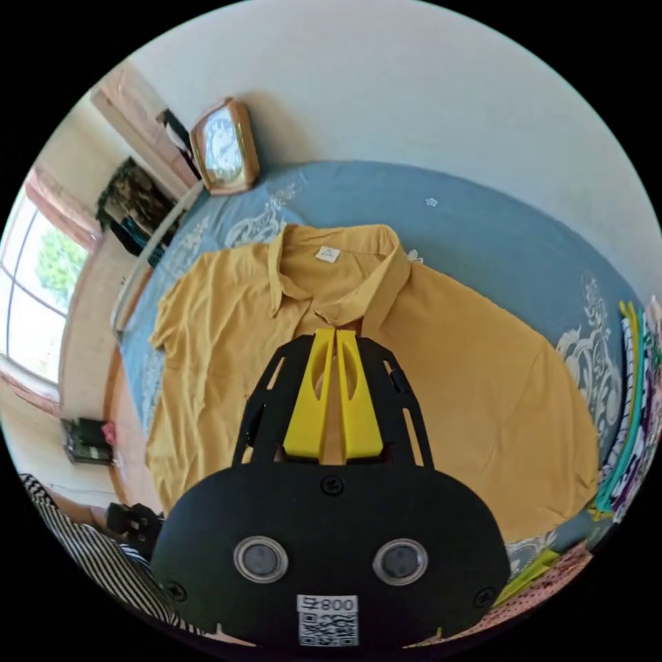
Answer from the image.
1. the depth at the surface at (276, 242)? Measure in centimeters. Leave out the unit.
36.1
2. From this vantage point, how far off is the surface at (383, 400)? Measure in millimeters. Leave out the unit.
76
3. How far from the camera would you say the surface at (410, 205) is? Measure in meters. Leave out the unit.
0.335
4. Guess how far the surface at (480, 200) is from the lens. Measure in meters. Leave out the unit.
0.287
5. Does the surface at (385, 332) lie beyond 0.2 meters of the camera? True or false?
true
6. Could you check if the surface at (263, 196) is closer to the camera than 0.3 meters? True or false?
false
